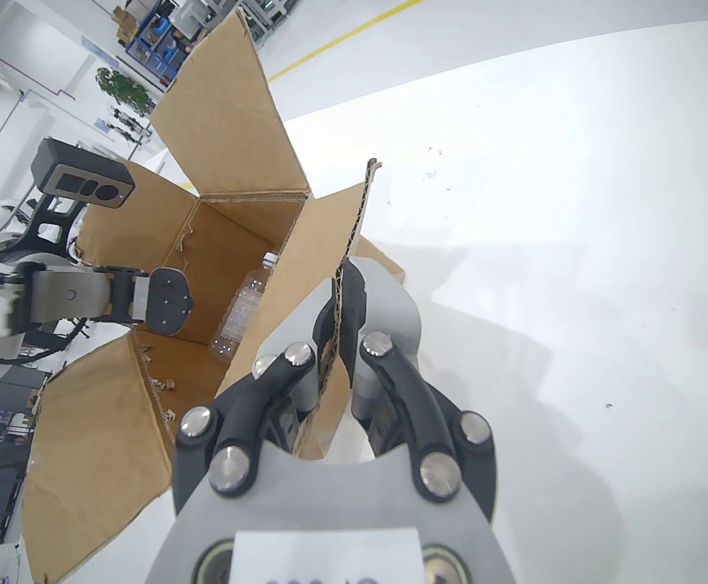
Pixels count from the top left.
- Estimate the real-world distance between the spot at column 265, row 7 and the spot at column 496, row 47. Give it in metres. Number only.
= 4.455
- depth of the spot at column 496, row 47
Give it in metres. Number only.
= 1.207
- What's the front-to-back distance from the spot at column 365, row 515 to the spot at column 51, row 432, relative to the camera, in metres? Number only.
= 0.187
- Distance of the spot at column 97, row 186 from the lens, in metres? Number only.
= 0.213
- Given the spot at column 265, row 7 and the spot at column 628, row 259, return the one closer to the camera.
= spot at column 628, row 259
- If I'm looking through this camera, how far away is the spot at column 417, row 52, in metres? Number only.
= 1.550
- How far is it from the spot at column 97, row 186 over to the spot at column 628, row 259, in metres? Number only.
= 0.435
